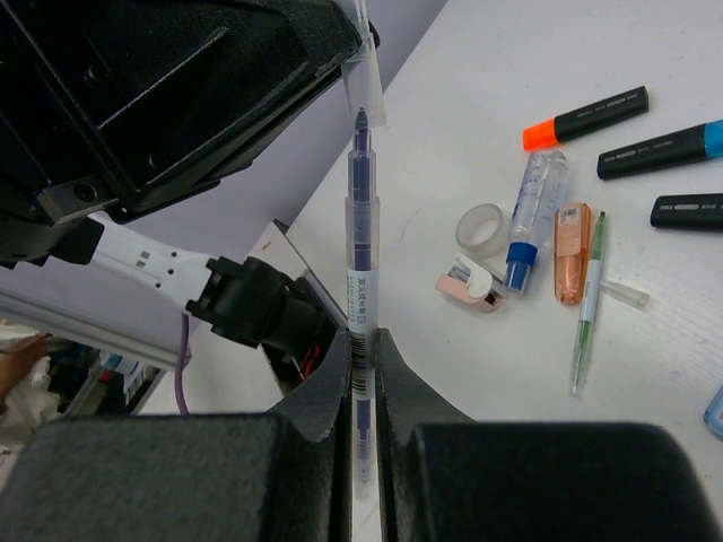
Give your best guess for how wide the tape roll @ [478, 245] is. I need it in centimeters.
4.9 centimeters.

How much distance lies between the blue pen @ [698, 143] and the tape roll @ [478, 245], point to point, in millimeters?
175 millimeters.

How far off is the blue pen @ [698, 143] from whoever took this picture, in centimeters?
30.3 centimeters.

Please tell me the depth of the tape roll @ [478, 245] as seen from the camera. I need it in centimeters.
40.3 centimeters.

